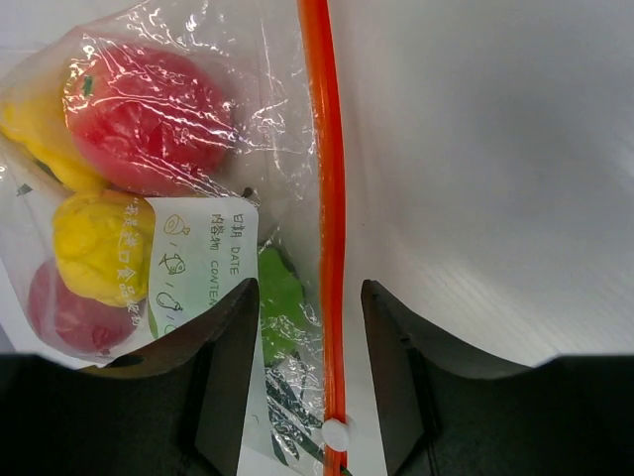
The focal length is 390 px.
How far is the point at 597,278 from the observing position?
153 mm

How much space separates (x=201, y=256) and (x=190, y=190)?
0.041m

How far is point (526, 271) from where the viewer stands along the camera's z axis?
6.55 inches

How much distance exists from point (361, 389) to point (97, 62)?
0.227 meters

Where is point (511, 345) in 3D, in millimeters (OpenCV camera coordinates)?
(89, 48, 177)

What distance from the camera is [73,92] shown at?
19.1cm

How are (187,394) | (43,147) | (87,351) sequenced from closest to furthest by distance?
(187,394), (43,147), (87,351)

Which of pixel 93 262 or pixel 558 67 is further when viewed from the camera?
pixel 93 262

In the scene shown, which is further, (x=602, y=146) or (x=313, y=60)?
(x=313, y=60)

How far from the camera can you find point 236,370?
0.350 ft

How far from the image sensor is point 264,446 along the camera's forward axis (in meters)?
0.191

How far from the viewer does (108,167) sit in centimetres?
19.5

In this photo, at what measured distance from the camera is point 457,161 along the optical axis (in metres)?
0.172

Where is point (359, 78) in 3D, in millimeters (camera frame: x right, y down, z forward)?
(20, -79, 188)

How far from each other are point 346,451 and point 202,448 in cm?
13.0

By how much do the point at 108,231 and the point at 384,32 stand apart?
16.2 centimetres

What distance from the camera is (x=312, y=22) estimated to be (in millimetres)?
176

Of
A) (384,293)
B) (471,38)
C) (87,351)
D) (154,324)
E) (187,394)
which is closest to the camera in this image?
(187,394)

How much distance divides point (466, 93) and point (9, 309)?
69.0 centimetres

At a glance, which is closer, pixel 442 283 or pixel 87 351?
pixel 442 283

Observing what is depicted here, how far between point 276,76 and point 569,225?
0.162 meters

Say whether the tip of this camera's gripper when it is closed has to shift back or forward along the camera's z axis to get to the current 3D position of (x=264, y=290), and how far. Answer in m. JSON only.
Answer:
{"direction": "forward", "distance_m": 0.040}

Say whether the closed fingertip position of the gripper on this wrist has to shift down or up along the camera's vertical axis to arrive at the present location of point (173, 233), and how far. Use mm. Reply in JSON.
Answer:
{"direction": "up", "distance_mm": 23}

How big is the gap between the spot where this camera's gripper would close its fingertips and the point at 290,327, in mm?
59

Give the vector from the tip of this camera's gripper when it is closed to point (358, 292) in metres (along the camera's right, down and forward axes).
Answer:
(0.024, 0.009, 0.068)

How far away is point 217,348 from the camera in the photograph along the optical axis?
0.086m

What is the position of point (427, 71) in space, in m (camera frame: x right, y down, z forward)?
(0.048, -0.075, 0.170)
